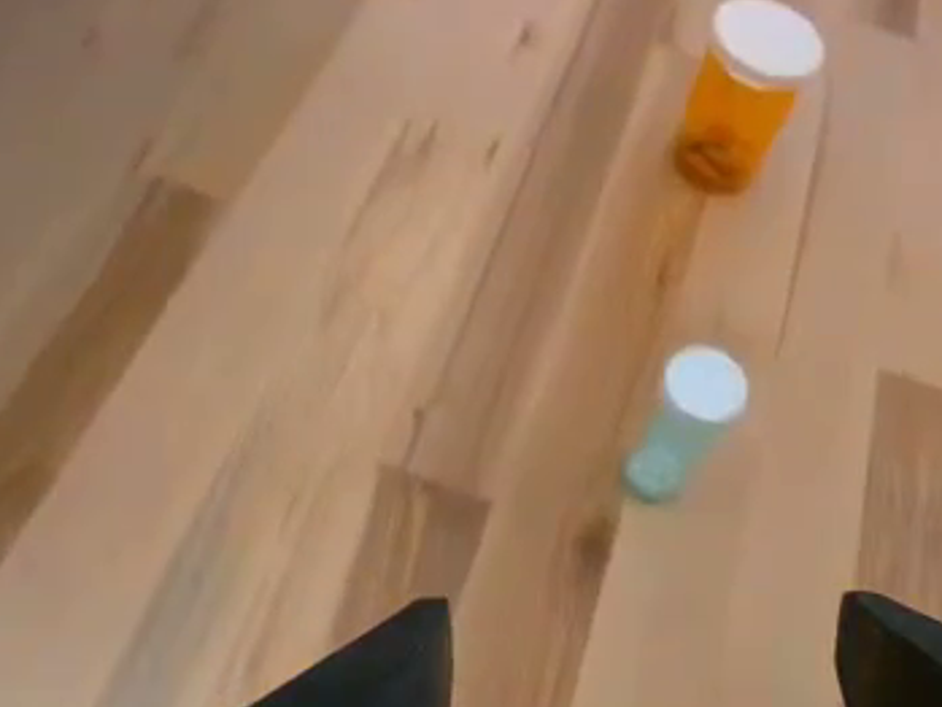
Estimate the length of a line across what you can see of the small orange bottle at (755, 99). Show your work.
True size ≈ 4.1 cm
Endpoints: (694, 82), (789, 110)
Size in pixels = √((789 - 694)² + (110 - 82)²) = 99 px
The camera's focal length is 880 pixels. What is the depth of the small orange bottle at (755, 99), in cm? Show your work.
Distance = focal length × true size / size in pixels = 880 × 4.1 / 99 = 36.4 cm
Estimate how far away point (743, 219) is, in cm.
38.7
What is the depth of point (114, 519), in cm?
27.2
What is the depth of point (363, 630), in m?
0.27
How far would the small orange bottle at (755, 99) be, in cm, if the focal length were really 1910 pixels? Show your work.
Distance = focal length × true size / size in pixels = 1910 × 4.1 / 99 = 79.1 cm
